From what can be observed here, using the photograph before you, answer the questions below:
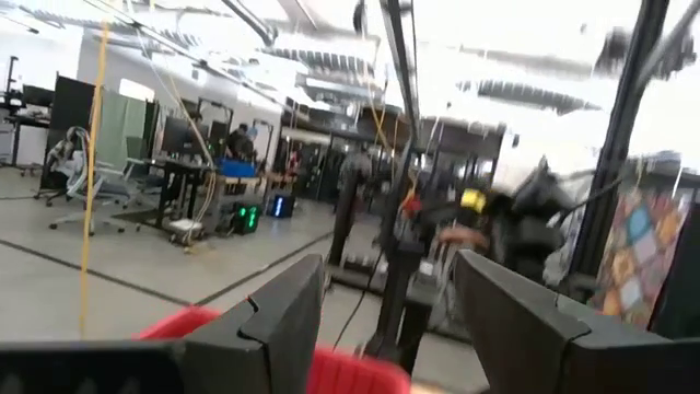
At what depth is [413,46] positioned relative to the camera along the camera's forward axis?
266.9 cm

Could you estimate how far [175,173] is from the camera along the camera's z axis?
4.312 metres

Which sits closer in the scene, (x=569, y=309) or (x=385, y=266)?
(x=569, y=309)

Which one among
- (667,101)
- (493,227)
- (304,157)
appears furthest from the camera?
(304,157)

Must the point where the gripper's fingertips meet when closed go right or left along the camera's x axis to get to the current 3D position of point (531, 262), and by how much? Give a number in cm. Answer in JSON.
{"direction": "right", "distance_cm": 22.9}

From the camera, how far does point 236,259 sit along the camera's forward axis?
3.983 m

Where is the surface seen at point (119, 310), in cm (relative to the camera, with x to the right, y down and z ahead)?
(-167.1, 78.6, 251.4)

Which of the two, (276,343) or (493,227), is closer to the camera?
(276,343)

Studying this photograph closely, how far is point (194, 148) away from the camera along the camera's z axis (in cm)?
431.6

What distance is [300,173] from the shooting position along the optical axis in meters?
5.837

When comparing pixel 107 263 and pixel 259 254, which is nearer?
pixel 107 263

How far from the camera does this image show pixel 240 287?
10.913 feet

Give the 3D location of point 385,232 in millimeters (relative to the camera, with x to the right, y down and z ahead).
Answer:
(124, 121, 1341)

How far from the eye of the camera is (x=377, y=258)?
56.91 inches

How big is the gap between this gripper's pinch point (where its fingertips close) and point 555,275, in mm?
455

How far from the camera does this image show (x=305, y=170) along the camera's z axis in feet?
19.163

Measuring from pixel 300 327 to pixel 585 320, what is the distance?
0.182 ft

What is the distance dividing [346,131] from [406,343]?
4800mm

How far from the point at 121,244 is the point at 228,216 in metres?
1.377

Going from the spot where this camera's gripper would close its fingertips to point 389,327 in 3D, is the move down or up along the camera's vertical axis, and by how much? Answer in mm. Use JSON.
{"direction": "down", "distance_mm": 274}

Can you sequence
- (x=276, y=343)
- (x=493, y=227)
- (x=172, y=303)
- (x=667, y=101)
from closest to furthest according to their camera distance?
1. (x=276, y=343)
2. (x=493, y=227)
3. (x=172, y=303)
4. (x=667, y=101)

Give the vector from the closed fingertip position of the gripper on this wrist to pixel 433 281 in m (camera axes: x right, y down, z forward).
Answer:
(0.309, 0.301, 1.287)

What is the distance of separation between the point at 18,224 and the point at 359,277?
13.205 ft

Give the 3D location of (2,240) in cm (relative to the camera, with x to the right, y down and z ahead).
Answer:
(-312.7, 35.4, 313.5)

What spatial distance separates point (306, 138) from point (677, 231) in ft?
15.340

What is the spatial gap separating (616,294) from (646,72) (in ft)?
12.102

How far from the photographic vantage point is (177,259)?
3.630m
